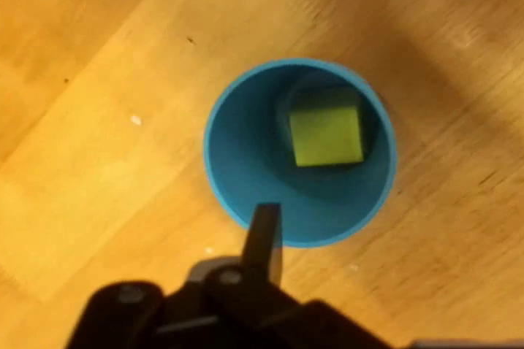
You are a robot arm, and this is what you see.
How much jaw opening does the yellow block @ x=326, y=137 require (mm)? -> 35
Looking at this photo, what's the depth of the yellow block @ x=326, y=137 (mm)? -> 259
